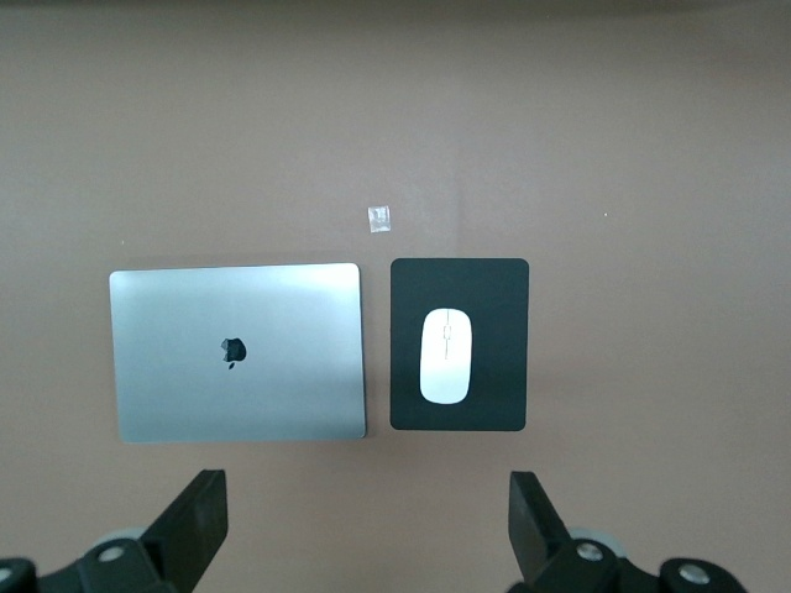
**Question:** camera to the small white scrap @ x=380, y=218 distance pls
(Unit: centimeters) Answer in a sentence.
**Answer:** The z-distance from the camera to the small white scrap @ x=380, y=218 is 56.7 centimeters.

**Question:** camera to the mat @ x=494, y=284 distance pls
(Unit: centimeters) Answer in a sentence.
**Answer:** The z-distance from the camera to the mat @ x=494, y=284 is 56.8 centimeters.

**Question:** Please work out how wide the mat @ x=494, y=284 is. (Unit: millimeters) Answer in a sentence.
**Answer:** The estimated width of the mat @ x=494, y=284 is 162 millimeters.

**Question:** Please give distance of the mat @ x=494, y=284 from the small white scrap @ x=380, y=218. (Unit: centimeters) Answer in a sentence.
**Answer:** Measured point to point, the mat @ x=494, y=284 and the small white scrap @ x=380, y=218 are 15.7 centimeters apart.

